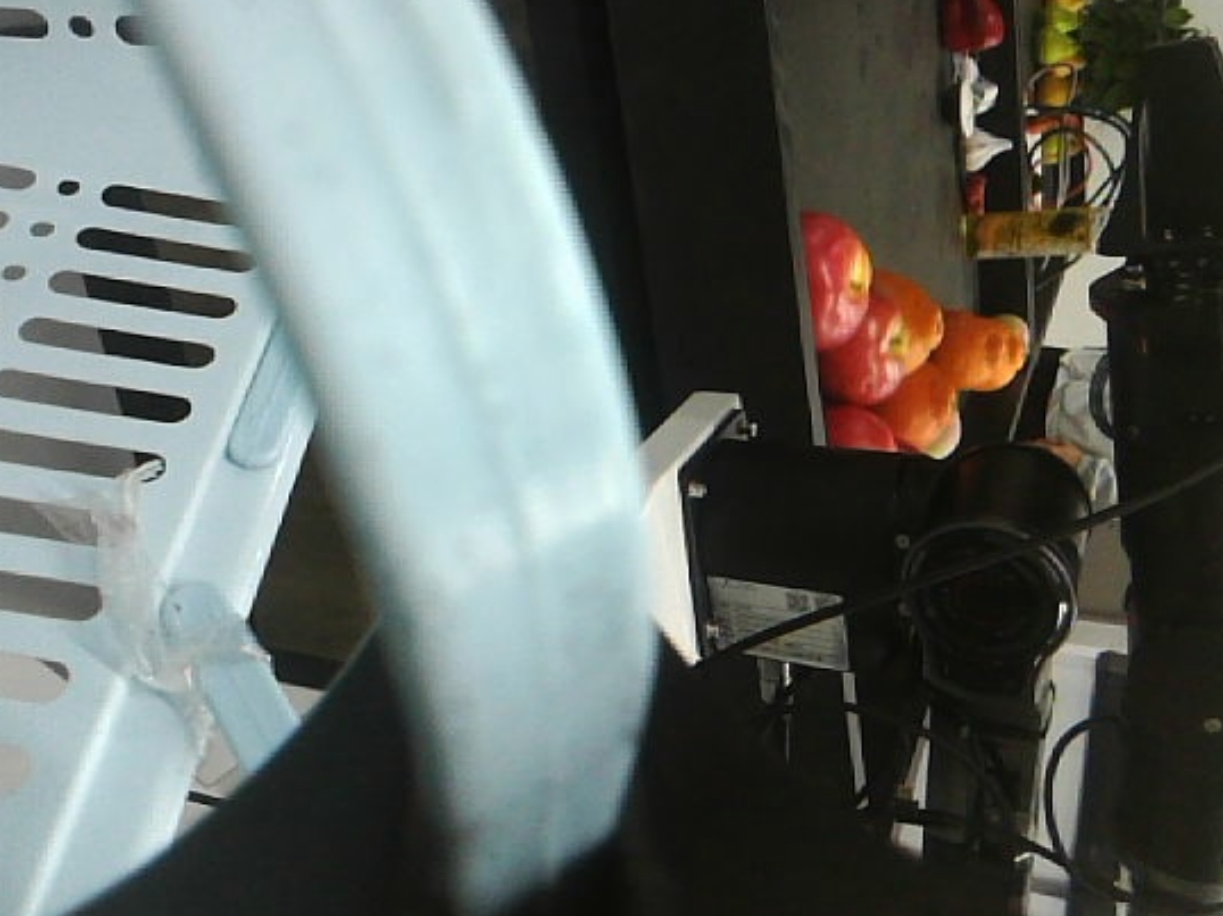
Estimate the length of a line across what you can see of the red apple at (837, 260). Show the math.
Physical size: about 9.8 cm
Endpoints: (833, 216), (846, 340)
Size in the image = sqrt((846 - 833)^2 + (340 - 216)^2) = 125 px
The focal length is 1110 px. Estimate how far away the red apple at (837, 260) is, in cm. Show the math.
Distance from the camera = focal length * physical size / size in the image = 1110 * 9.8 / 125 = 87.0 cm
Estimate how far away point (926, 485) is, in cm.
51.2
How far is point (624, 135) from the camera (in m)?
0.783
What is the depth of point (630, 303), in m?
0.829
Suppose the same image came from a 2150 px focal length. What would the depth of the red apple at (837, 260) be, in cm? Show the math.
Distance from the camera = focal length * physical size / size in the image = 2150 * 9.8 / 125 = 168.6 cm
